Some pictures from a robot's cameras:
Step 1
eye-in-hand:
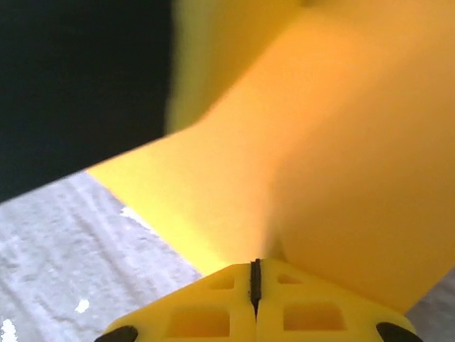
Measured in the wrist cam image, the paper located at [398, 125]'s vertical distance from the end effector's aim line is 1.7 inches up.
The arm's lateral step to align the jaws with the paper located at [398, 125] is 1.0 inches to the right.
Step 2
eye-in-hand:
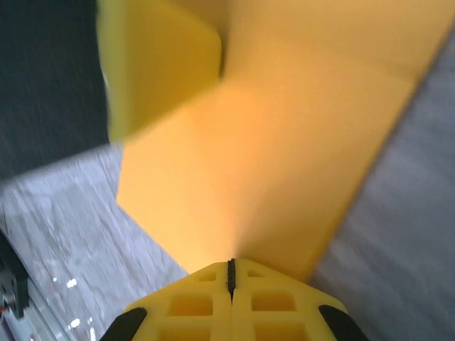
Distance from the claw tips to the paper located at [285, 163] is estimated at 1.7 inches.
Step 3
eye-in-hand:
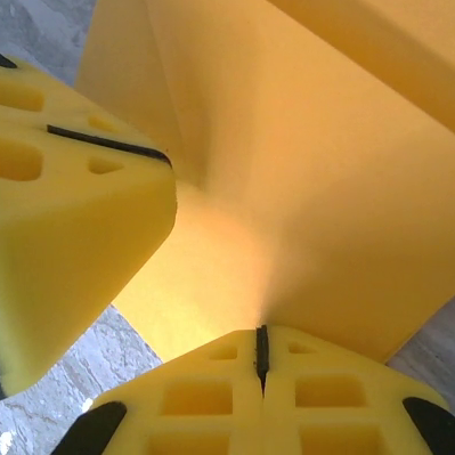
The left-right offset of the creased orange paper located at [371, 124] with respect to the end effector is 0.7 inches to the right.
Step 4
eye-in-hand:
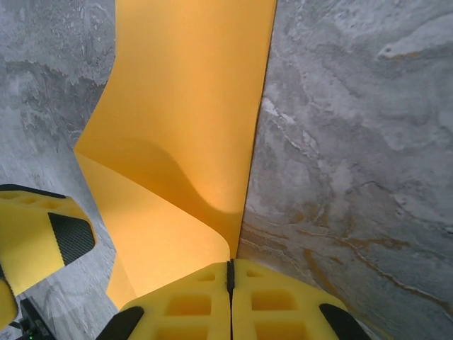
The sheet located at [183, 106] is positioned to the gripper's left.
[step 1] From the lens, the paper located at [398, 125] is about 2.8 inches away.
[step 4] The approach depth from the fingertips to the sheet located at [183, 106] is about 1.7 inches.
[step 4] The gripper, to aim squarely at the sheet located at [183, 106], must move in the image up.
